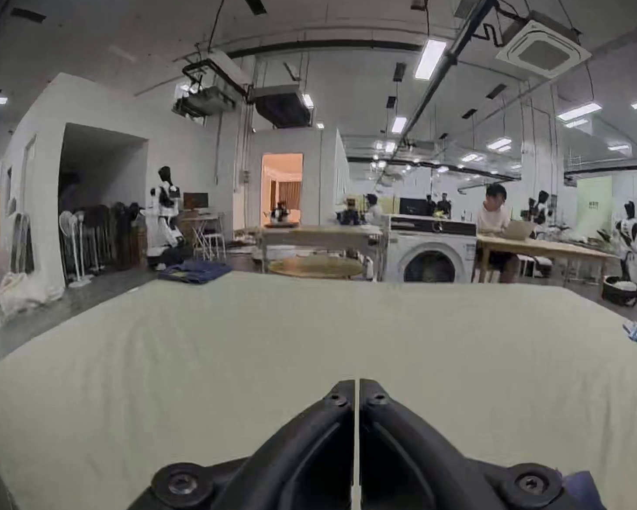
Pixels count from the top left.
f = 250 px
The camera is separated from the surface at (x=551, y=379) by 29 centimeters.
The camera is separated from the surface at (x=271, y=143) by 621 centimeters.
The camera is separated from the surface at (x=519, y=289) by 87 centimeters.
The camera is separated from the surface at (x=210, y=194) by 586 centimeters.
The camera is separated from the surface at (x=241, y=406) by 32 centimeters.
The camera is separated from the surface at (x=501, y=337) by 48 centimeters.
